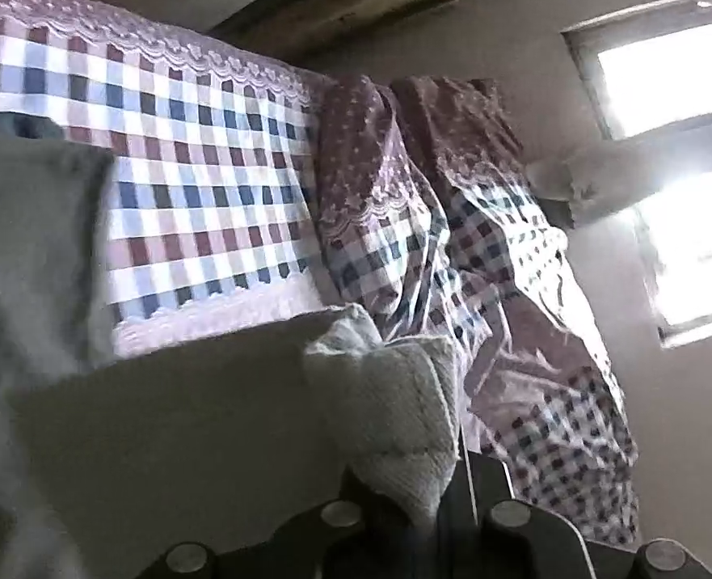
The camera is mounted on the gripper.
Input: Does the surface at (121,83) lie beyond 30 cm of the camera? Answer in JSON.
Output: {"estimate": true}
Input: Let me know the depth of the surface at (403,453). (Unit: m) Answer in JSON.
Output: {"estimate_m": 0.088}
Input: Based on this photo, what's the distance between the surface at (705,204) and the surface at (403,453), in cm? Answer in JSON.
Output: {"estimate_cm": 148.1}
